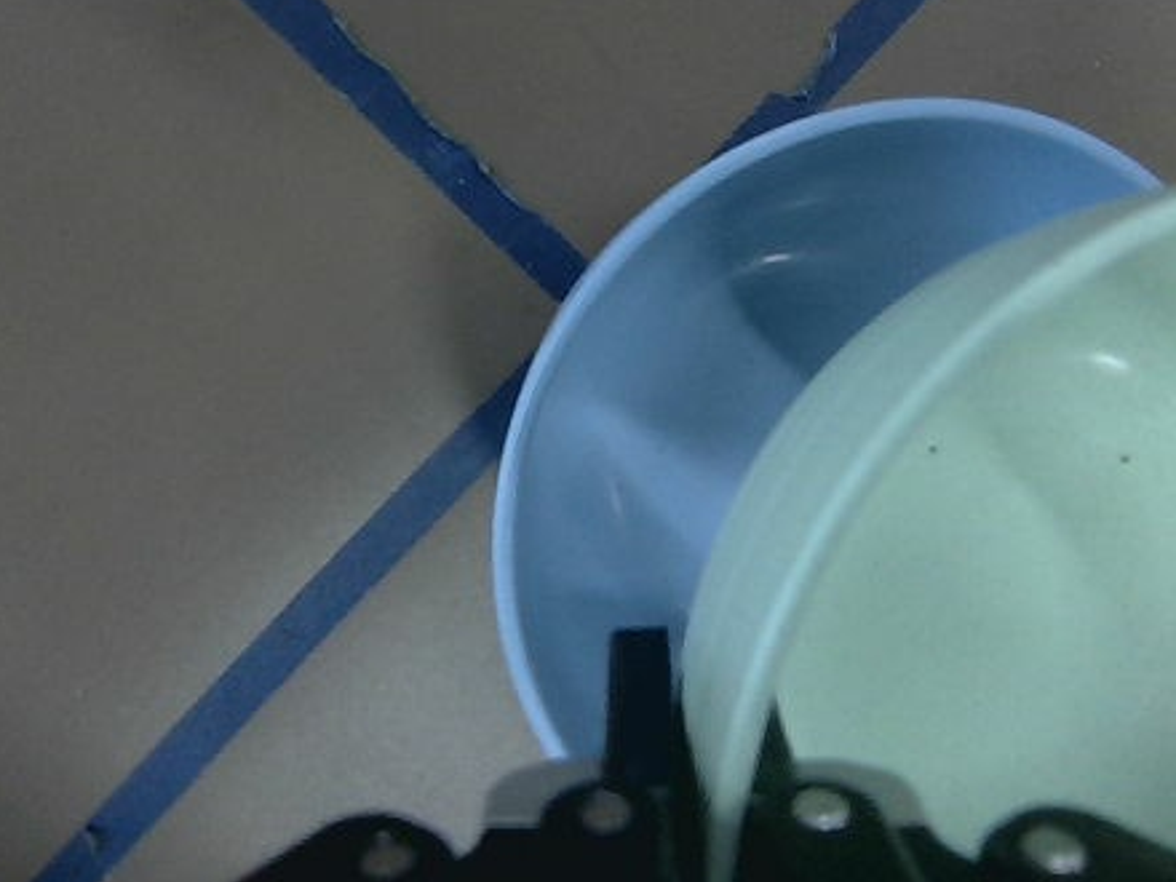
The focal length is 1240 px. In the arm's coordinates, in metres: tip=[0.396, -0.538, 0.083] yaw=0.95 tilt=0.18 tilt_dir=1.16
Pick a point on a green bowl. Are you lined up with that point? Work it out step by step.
Green bowl: pixel (1083, 541)
Going straight down, the gripper lands at: (585, 545)
Error right in the image ≈ 0.079 m
Error up in the image ≈ 0.006 m
Image right, in the arm's axes = (cos(yaw), sin(yaw)) = (cos(0.95), sin(0.95)) = (0.582, 0.813)
Image up, in the arm's axes = (-sin(yaw), cos(yaw)) = (-0.813, 0.582)
Move = error right · image right + error up · image up = 0.079 · (0.582, 0.813) + 0.006 · (-0.813, 0.582) = (0.041, 0.068) m
New position = tip + move = (0.396, -0.538) + (0.041, 0.068) = (0.437, -0.470) m
Distance to move = √(0.041² + 0.068²) = 0.079 m
Lined up (within 0.02 m)? 0.079 ≥ 0.02, so no
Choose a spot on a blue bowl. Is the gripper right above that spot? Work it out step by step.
Blue bowl: pixel (722, 300)
Going straight down, the gripper lands at: (585, 545)
Error right in the image ≈ 0.028 m
Error up in the image ≈ 0.045 m
Image right, in the arm's axes = (cos(yaw), sin(yaw)) = (cos(0.95), sin(0.95)) = (0.582, 0.813)
Image up, in the arm's axes = (-sin(yaw), cos(yaw)) = (-0.813, 0.582)
Move = error right · image right + error up · image up = 0.028 · (0.582, 0.813) + 0.045 · (-0.813, 0.582) = (-0.020, 0.049) m
New position = tip + move = (0.396, -0.538) + (-0.020, 0.049) = (0.376, -0.489) m
Distance to move = √((-0.020)² + 0.049²) = 0.053 m
Lined up (within 0.02 m)? 0.053 ≥ 0.02, so no
